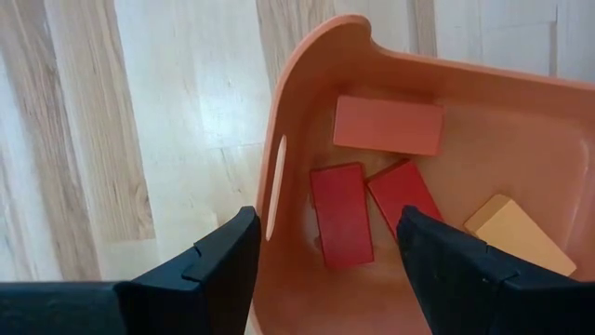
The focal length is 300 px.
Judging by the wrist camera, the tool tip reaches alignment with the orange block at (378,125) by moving up.
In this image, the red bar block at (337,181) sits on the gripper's right.
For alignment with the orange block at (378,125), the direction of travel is right.
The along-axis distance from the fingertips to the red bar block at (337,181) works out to 7.5 centimeters.
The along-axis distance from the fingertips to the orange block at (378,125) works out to 7.9 centimeters.
